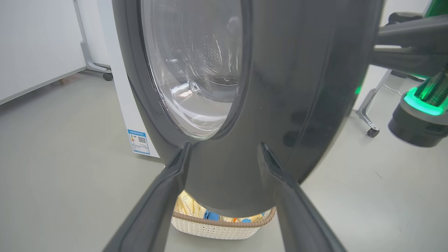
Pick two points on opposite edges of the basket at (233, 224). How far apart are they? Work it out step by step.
Actual size ≈ 22.3 cm
Opposite edges: (174, 227), (267, 223)
Size in the image = √((267 − 174)² + (227 − 223)²) = 93 px
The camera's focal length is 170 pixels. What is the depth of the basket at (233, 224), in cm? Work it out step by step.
Distance = focal length × actual size ÷ size in the image = 170 × 22.3 ÷ 93 = 40.8 cm
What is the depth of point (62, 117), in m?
0.792
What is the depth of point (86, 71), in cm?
118.3
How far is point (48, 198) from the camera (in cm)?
48.7
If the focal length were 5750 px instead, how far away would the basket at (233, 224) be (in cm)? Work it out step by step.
Distance = focal length × actual size ÷ size in the image = 5750 × 22.3 ÷ 93 = 1378.8 cm
